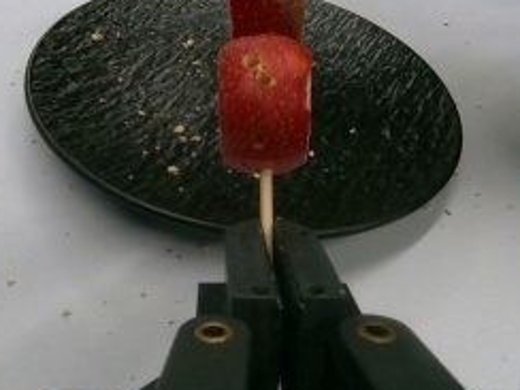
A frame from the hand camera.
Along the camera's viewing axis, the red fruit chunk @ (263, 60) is 9.1 centimeters out.
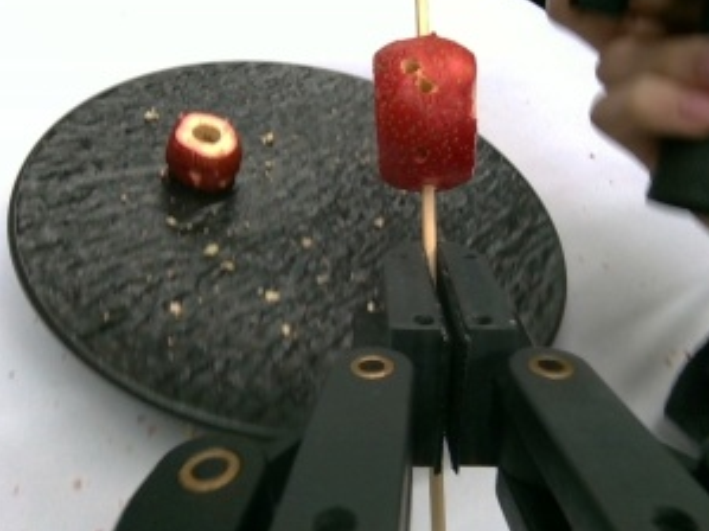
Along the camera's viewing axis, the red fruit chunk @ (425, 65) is 9.0 centimeters out.
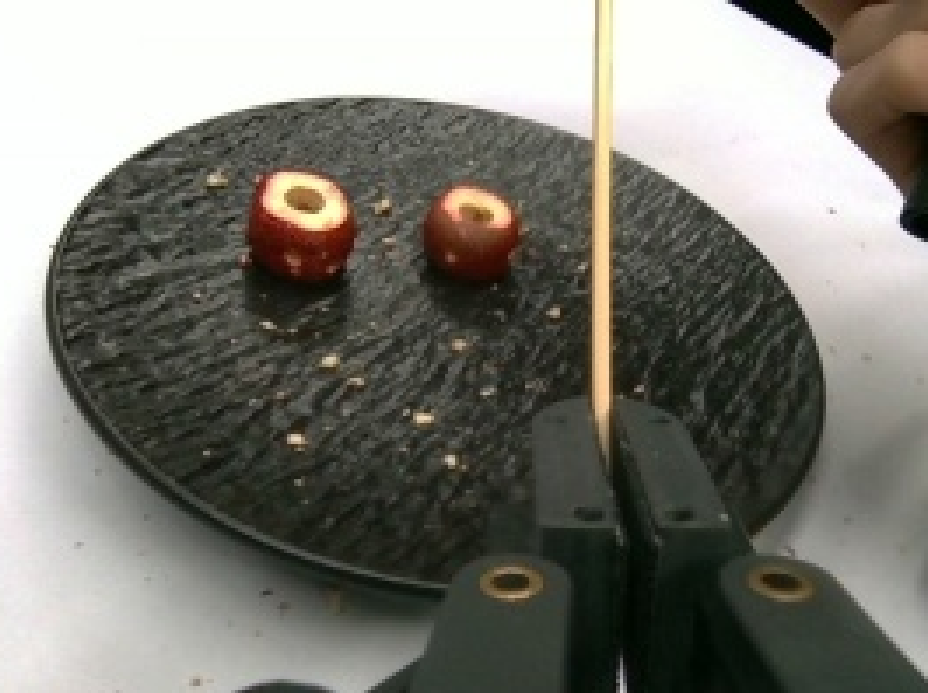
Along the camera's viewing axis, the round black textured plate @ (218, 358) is 18.4 centimeters out.
